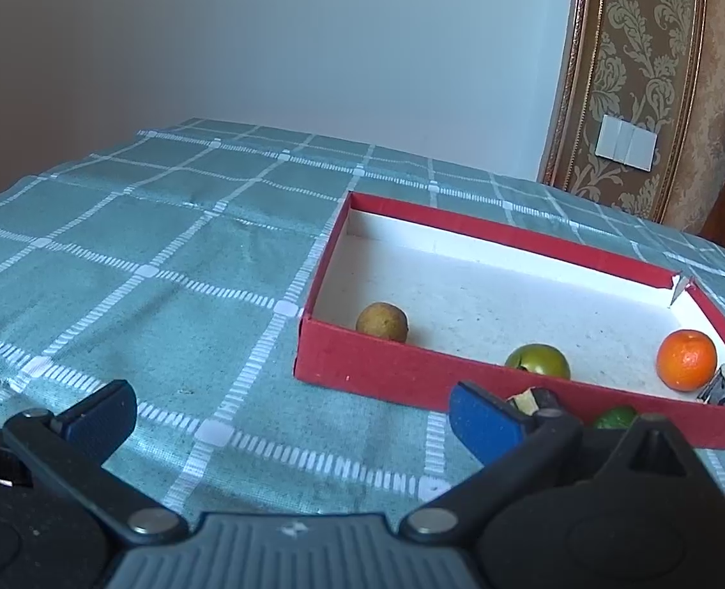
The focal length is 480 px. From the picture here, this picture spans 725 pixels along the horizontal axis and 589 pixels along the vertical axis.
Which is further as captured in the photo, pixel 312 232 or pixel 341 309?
pixel 312 232

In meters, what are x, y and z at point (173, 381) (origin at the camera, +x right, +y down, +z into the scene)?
(-0.084, 0.040, 0.200)

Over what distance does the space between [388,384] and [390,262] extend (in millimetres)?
146

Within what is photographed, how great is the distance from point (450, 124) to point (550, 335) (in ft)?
2.267

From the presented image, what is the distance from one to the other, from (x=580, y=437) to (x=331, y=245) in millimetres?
217

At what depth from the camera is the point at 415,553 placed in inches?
2.24

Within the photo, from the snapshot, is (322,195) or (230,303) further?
(322,195)

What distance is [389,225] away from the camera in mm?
366

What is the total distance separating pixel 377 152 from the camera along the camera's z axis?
664 millimetres

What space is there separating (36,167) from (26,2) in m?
0.357

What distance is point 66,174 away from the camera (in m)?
0.390

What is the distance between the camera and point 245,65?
796mm

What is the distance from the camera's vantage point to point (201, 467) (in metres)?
0.163

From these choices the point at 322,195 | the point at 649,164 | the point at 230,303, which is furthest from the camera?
the point at 649,164

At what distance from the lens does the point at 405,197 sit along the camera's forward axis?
50.5cm

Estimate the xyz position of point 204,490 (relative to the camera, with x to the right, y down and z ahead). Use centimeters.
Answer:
(-5.4, 7.1, 15.4)

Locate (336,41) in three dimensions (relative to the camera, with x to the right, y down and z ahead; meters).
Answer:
(-0.036, -0.466, 0.796)

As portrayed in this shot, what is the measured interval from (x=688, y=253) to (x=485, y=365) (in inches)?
23.23

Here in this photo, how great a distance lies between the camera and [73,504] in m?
0.056

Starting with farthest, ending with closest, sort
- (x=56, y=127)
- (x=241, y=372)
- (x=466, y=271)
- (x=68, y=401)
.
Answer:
(x=56, y=127) > (x=466, y=271) > (x=241, y=372) > (x=68, y=401)

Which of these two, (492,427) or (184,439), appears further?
(184,439)

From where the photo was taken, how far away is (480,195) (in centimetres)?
57.1

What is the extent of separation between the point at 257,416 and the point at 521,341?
6.64 inches
